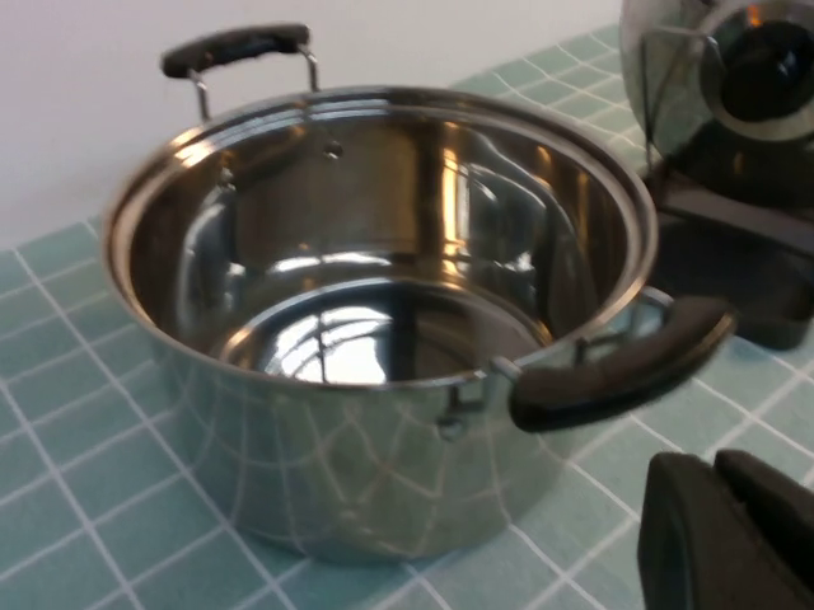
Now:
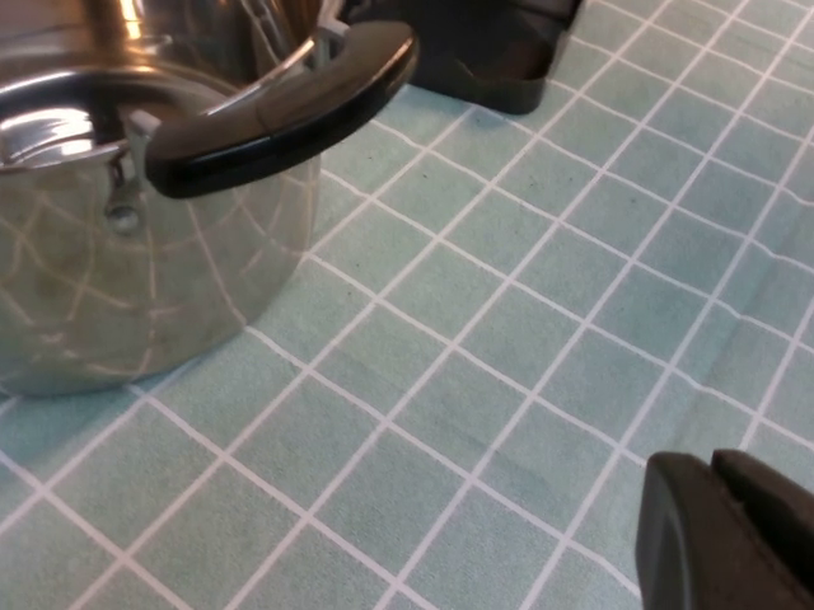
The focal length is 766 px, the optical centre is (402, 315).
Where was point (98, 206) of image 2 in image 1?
[434, 416]
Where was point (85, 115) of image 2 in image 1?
[388, 316]
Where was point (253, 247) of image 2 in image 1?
[537, 457]
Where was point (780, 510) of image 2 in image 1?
on the gripper
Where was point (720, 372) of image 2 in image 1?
out of view
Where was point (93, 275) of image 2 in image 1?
[413, 468]
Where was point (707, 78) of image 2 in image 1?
out of view
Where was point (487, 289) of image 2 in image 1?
hidden
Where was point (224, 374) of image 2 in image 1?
[487, 567]
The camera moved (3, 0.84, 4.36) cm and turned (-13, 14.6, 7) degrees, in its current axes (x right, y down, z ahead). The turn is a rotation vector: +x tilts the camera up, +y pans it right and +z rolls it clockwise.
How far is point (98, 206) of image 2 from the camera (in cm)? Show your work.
Match in image 1: (434, 416)
Lens distortion: small
Corrected for the turn = (434, 416) rotated by (13, -14.6, -7) degrees = (238, 249)
Parallax in x = 238 − 98 = 140 px
Pixels from centre = 238 − 402 = -164 px
Depth = (focal length × move right − pixels from centre × move ahead) ÷ parallax = (766 × 3 − (-164) × 4.36) ÷ 140 = (2298 − (-715.04)) ÷ 140 = 3013.04 ÷ 140 = 21.5 cm
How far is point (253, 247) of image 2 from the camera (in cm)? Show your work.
Match in image 1: (537, 457)
Lens distortion: small
Corrected for the turn = (537, 457) rotated by (13, -14.6, -7) degrees = (345, 275)
Parallax in x = 345 − 253 = 92 px
Pixels from centre = 345 − 402 = -57 px
Depth = (focal length × move right − pixels from centre × move ahead) ÷ parallax = (766 × 3 − (-57) × 4.36) ÷ 92 = (2298 − (-248.52)) ÷ 92 = 2546.52 ÷ 92 = 27.7 cm
